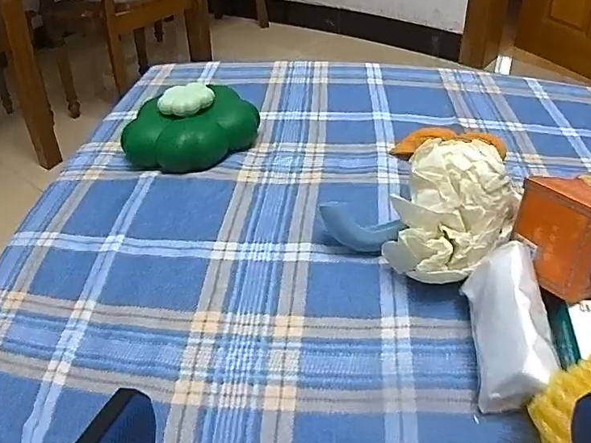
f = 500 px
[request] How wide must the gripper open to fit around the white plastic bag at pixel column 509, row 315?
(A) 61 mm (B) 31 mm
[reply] (B) 31 mm
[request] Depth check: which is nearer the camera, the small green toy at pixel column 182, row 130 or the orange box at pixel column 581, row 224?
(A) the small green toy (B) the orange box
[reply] (B) the orange box
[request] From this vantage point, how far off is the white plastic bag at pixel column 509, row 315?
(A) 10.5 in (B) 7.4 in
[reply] (B) 7.4 in
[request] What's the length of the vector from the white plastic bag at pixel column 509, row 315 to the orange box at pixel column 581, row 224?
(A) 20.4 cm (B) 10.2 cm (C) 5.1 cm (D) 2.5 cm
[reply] (C) 5.1 cm
